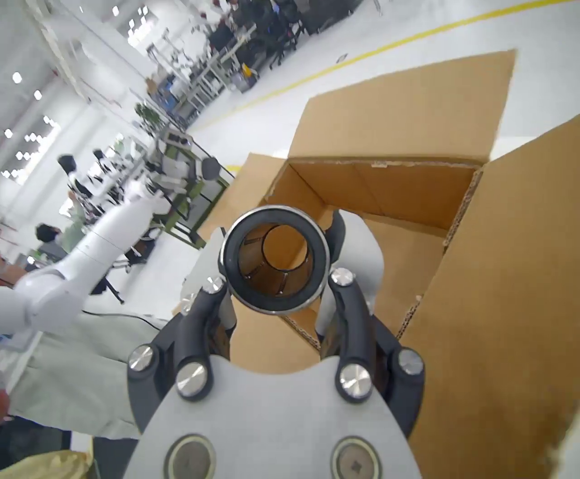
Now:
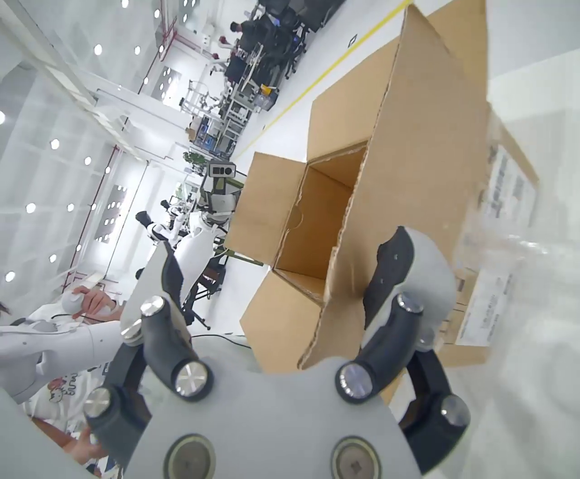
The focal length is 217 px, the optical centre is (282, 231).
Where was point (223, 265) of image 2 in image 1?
[153, 239]
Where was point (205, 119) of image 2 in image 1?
[172, 76]
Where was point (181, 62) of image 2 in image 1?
[162, 7]
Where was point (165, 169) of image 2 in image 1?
[108, 115]
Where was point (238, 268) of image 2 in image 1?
[170, 246]
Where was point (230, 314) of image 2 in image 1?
[152, 293]
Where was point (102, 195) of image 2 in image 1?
[24, 123]
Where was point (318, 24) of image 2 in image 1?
[315, 29]
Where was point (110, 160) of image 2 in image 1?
[45, 86]
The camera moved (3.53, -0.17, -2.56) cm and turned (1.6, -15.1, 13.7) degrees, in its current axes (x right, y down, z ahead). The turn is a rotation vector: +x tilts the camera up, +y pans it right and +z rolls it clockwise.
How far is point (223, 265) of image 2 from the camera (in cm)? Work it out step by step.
In image 1: (153, 239)
Lens distortion: small
Without the rotation = (153, 239) rotated by (-1.6, 15.1, -13.7) degrees = (226, 265)
Shift in x = 226 - 223 = 3 px, too small to triangulate
Depth ≈ 365.4 cm
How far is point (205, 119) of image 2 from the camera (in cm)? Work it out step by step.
In image 1: (172, 76)
Lens distortion: too large to triangulate
Depth ≈ 569.7 cm
